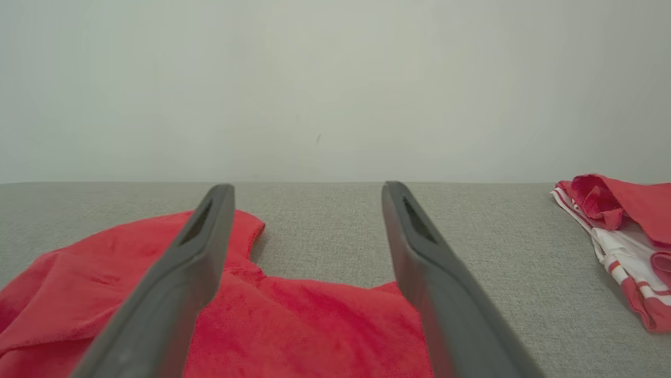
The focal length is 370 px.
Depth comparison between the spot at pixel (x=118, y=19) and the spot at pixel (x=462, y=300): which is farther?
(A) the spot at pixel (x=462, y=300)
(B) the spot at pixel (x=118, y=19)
(B)
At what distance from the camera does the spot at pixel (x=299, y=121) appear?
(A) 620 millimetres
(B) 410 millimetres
(A)
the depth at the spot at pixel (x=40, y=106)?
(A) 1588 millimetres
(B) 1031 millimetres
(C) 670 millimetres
(C)
